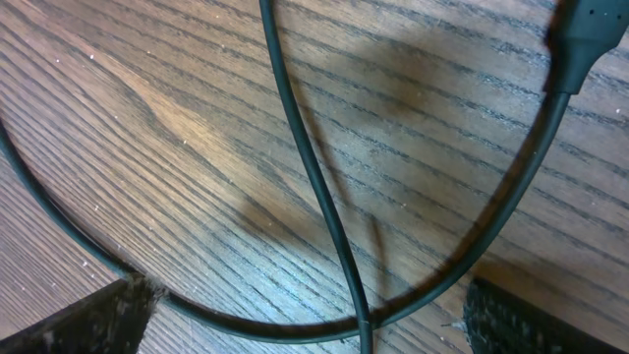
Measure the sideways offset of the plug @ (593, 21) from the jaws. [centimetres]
6.5 centimetres right
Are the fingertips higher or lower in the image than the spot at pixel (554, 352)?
higher
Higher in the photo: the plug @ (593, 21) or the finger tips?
the plug @ (593, 21)
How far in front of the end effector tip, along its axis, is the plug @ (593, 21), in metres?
~0.010 metres
